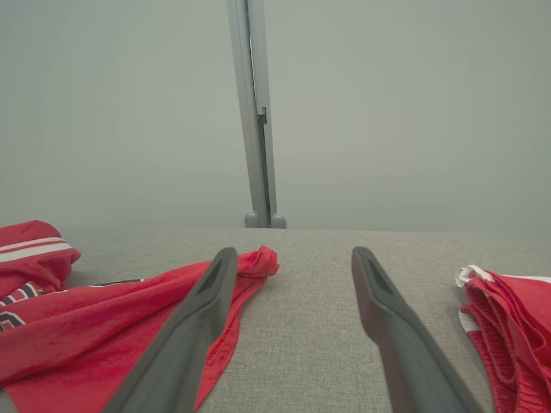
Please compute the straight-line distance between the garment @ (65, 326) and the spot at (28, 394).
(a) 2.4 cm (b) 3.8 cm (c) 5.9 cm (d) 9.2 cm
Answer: c
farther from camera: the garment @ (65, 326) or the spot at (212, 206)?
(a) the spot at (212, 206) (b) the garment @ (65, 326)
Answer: a
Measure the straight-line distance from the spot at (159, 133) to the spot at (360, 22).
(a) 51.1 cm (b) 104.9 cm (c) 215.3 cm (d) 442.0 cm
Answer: a
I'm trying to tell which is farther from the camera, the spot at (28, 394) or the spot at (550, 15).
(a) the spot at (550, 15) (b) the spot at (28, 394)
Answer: a
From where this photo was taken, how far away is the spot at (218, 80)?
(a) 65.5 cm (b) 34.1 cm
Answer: a
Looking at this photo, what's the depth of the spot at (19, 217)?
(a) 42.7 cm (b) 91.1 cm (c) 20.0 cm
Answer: b
